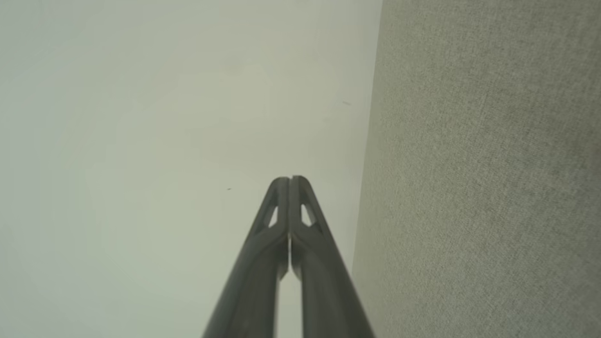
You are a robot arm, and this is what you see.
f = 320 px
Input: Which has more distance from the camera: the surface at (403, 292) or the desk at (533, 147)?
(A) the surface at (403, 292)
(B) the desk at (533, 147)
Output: A
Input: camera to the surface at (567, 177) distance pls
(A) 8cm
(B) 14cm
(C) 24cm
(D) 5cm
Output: B
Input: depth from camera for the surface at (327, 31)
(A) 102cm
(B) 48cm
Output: B
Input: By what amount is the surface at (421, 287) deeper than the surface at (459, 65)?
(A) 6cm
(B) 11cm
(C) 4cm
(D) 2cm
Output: A
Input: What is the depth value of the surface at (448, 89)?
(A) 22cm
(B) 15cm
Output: A
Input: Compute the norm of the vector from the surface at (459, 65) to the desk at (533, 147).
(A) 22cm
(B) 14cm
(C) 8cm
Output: C
